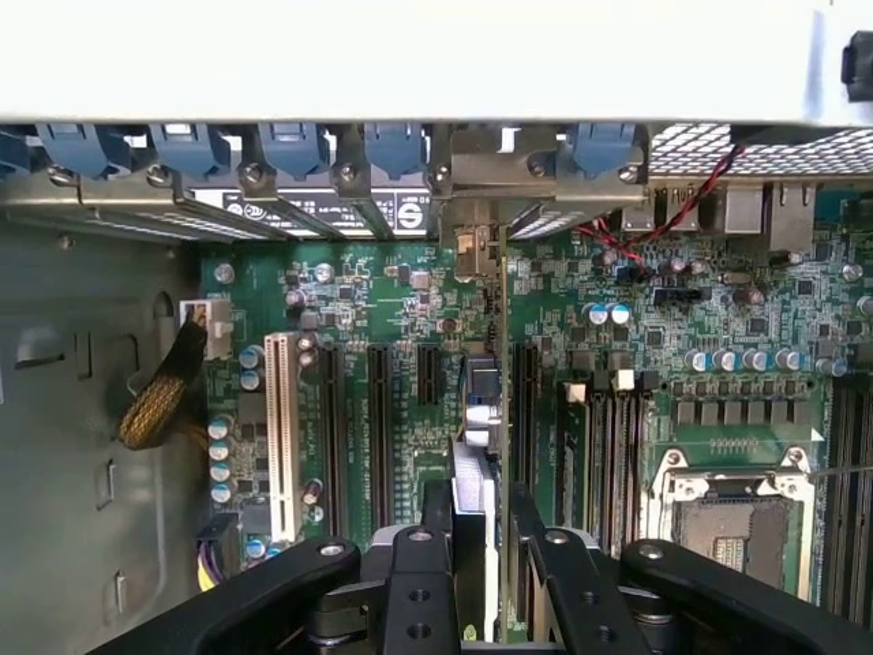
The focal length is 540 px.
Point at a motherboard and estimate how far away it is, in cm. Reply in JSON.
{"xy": [677, 371], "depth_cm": 23.3}
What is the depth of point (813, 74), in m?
0.076
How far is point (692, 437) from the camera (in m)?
0.236
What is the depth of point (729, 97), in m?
0.075
